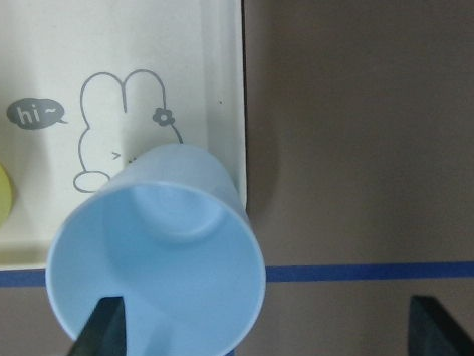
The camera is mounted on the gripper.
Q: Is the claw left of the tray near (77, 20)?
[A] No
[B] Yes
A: A
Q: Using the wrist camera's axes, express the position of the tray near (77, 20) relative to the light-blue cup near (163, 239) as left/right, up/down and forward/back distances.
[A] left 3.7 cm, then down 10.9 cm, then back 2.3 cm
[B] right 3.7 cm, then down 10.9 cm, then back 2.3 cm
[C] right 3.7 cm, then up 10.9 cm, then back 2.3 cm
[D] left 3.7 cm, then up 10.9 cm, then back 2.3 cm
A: D
